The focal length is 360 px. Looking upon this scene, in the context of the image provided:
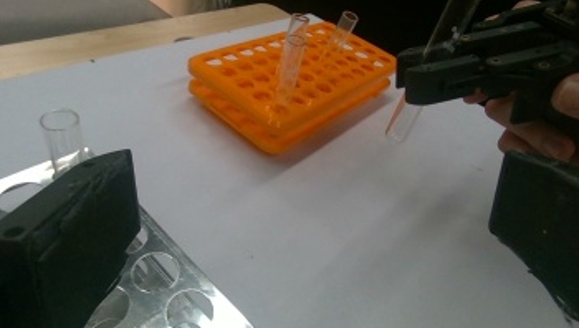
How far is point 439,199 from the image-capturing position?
35.0 centimetres

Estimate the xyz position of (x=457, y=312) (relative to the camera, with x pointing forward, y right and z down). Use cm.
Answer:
(26.3, 12.0, 10.6)

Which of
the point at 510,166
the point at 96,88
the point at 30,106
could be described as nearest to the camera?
the point at 510,166

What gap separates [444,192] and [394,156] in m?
0.060

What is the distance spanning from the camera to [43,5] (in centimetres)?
176.3

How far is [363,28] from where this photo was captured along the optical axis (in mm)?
1227

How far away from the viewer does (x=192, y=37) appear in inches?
20.26

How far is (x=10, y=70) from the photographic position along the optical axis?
36.4 cm

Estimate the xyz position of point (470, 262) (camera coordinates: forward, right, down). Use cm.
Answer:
(30.0, 14.8, 8.0)

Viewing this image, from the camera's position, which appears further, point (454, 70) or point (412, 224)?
point (412, 224)

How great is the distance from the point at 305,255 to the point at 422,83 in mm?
143

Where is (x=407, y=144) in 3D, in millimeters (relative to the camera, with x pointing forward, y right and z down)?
(405, 131, -21)

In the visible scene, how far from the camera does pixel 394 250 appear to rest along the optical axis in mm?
290

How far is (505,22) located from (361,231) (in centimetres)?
17.8

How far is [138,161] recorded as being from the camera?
291 millimetres

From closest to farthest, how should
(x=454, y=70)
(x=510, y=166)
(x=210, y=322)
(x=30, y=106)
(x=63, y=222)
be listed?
1. (x=63, y=222)
2. (x=510, y=166)
3. (x=210, y=322)
4. (x=454, y=70)
5. (x=30, y=106)

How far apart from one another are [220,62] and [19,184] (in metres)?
0.221

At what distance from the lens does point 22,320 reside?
5.7 centimetres

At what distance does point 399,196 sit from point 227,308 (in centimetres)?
23.1

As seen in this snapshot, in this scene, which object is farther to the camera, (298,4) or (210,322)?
(298,4)

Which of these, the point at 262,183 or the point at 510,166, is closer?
the point at 510,166

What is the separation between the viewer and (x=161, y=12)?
2.007m

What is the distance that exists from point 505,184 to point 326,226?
207 mm
